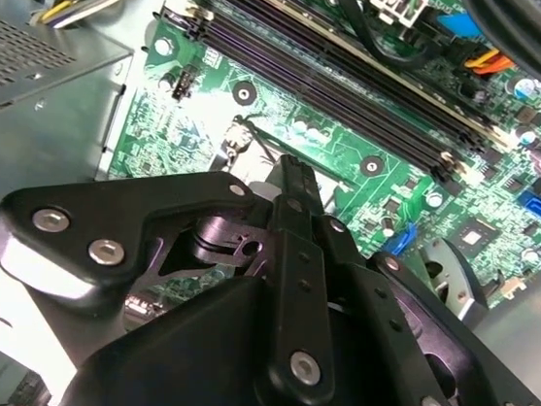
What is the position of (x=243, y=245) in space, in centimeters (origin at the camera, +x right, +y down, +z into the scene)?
(-0.8, 1.3, 11.7)

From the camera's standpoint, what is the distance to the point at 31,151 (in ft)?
0.465

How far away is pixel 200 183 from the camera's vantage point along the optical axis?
0.353 feet

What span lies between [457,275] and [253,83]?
0.419ft

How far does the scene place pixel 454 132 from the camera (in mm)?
181

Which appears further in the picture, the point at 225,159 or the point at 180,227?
the point at 225,159

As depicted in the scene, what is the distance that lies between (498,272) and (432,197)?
0.059 m

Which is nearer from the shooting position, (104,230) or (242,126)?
(104,230)

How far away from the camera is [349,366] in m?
0.079

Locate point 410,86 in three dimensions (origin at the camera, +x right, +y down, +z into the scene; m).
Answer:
(0.054, -0.045, 0.150)

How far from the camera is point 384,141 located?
0.623 feet

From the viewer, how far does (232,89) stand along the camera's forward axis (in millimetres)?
189

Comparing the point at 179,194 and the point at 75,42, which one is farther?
the point at 75,42

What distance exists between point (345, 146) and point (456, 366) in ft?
0.402

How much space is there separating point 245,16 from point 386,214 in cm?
12.5

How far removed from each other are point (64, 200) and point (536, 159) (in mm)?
199

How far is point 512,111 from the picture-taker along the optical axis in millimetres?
178

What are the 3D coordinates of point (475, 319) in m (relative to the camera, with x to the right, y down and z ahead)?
(0.083, 0.047, 0.156)

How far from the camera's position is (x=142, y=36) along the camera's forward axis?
0.189m

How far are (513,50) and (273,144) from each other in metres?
0.111

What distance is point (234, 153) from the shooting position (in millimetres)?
201

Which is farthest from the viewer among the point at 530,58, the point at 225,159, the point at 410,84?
the point at 225,159

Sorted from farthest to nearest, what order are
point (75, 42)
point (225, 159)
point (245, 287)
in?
point (225, 159) → point (75, 42) → point (245, 287)
